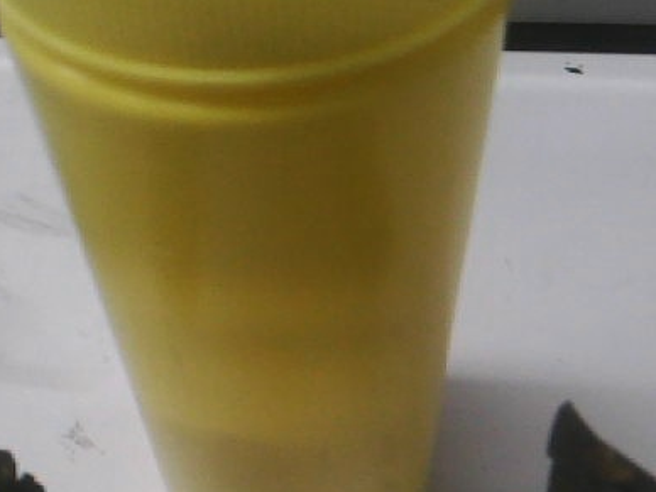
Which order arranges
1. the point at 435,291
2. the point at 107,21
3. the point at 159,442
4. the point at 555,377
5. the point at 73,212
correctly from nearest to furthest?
the point at 107,21 < the point at 73,212 < the point at 435,291 < the point at 159,442 < the point at 555,377

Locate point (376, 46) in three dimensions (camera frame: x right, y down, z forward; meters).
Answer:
(0.005, -0.021, 0.088)

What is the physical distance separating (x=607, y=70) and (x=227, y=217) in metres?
0.258

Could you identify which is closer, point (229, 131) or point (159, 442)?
point (229, 131)

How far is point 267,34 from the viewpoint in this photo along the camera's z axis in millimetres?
84

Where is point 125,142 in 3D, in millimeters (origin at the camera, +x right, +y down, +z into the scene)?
(-23, -12, 93)

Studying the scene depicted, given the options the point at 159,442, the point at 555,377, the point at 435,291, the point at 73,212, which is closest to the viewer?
the point at 73,212

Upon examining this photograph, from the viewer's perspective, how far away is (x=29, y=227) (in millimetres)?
270

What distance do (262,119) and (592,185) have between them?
0.213 meters

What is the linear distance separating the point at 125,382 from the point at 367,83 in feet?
0.524

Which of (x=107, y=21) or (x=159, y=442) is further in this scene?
(x=159, y=442)

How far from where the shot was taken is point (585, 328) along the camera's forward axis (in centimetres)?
24.1

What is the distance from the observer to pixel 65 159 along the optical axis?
0.330ft

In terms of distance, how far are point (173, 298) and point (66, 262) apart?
0.159 meters

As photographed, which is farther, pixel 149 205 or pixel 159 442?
pixel 159 442

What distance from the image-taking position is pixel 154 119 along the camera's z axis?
0.090 m

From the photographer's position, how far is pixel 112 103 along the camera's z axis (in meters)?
0.089

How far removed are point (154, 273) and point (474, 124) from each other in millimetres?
48

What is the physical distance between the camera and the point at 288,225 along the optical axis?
101 mm

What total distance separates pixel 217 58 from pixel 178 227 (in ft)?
0.079

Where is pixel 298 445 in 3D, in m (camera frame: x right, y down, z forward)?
(-0.005, 0.034, 0.140)

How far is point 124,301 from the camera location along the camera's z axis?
0.387 feet

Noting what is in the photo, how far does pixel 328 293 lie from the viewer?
112 millimetres
